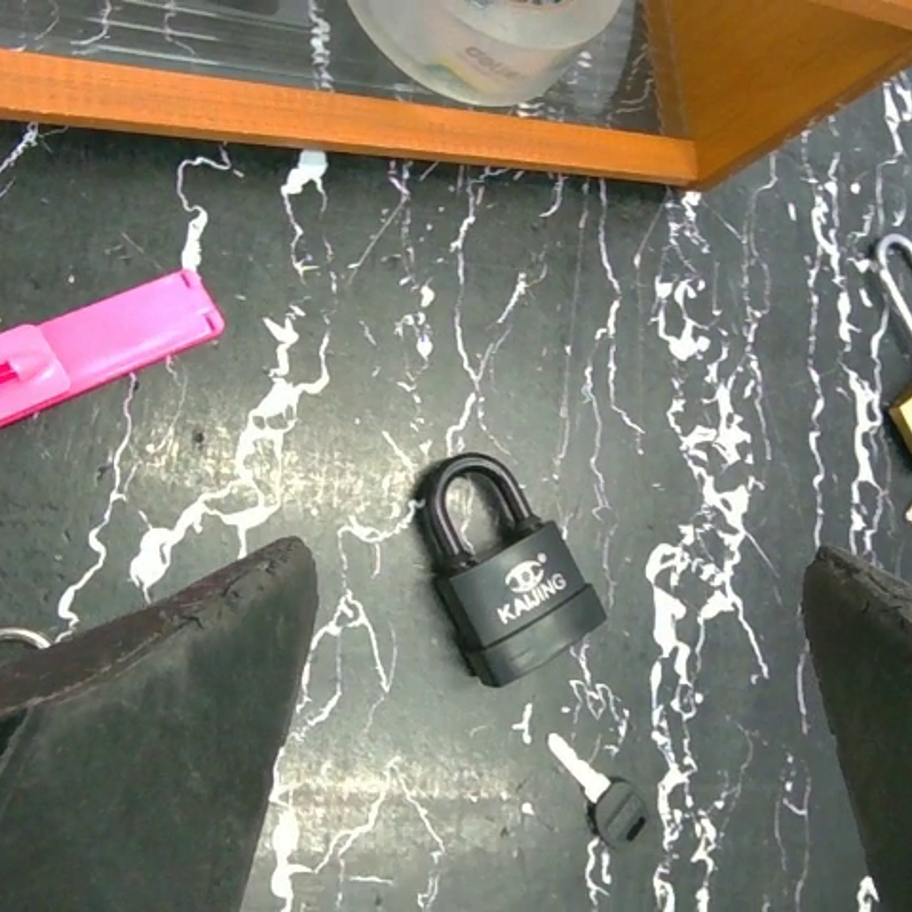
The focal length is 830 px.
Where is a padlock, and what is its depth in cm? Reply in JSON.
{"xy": [521, 599], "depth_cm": 32.3}
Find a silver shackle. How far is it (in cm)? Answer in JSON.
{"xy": [890, 242], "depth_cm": 49.2}
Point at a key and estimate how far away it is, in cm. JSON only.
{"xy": [616, 802], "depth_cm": 35.8}
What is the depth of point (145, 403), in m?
0.290
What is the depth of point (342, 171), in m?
0.336
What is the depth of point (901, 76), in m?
0.526
